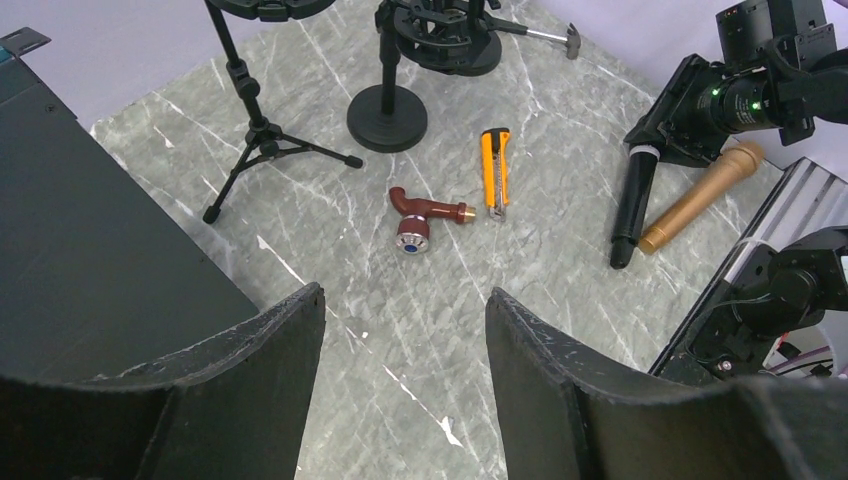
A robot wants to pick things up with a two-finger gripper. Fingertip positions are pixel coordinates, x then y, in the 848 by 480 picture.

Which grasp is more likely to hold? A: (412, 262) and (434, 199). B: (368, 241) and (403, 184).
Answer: A

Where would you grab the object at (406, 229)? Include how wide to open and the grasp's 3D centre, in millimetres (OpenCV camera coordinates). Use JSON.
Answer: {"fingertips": [[413, 262], [433, 198]], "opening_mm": 90, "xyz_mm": [2, -16, 522]}

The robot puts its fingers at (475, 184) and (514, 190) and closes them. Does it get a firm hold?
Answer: Yes

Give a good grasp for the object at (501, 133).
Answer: [[474, 172], [515, 181]]

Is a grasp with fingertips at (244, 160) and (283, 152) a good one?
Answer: No

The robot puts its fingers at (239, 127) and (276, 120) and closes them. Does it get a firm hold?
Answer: Yes

